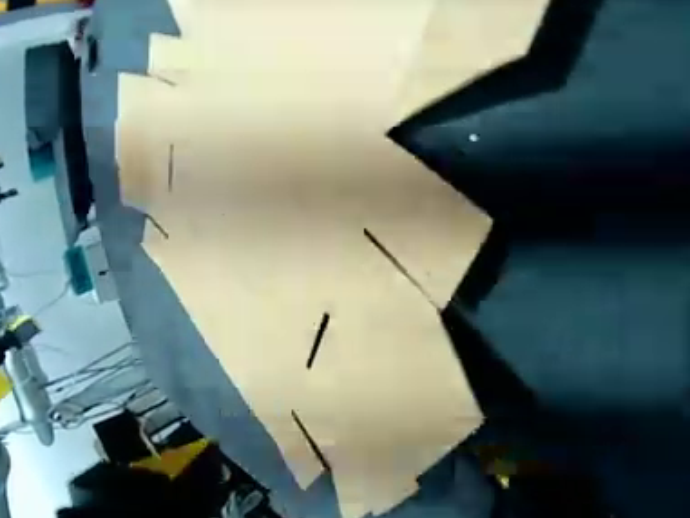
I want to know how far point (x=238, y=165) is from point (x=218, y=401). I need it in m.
0.253 m

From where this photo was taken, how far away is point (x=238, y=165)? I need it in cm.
20.2 cm

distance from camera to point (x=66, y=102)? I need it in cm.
94.3 cm

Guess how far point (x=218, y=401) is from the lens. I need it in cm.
34.8 cm

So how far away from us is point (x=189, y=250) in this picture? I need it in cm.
28.4 cm

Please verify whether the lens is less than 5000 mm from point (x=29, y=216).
Yes

